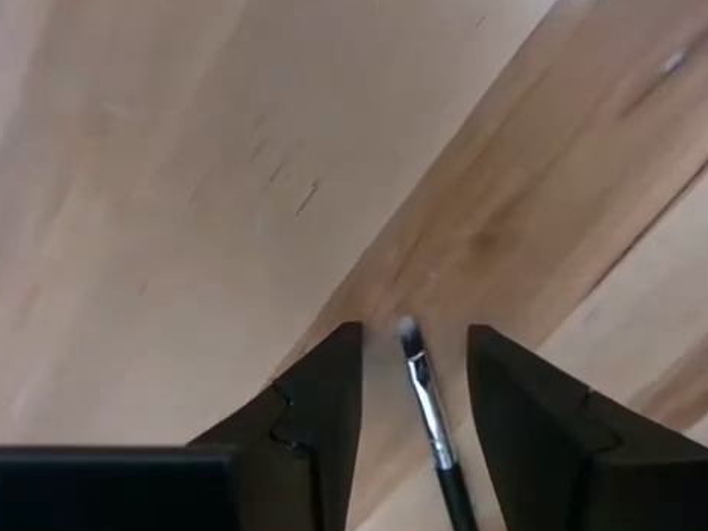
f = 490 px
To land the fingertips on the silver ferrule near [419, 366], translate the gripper 2 mm right, 6 mm down and 5 mm forward.
